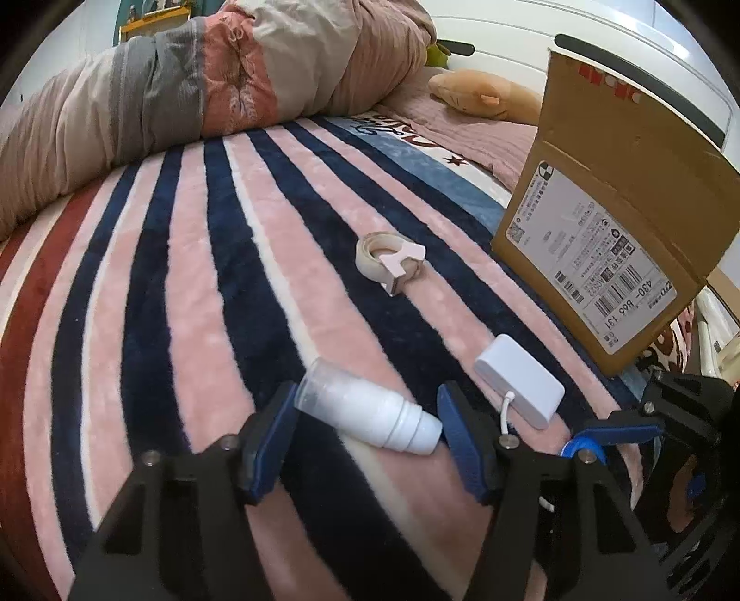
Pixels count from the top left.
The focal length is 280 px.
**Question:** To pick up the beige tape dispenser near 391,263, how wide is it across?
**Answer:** about 4.4 centimetres

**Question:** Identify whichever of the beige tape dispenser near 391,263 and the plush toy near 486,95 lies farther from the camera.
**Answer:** the plush toy

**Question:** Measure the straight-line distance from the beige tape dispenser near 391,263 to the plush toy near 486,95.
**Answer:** about 39.2 centimetres

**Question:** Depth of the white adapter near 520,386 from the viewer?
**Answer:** about 12.6 centimetres

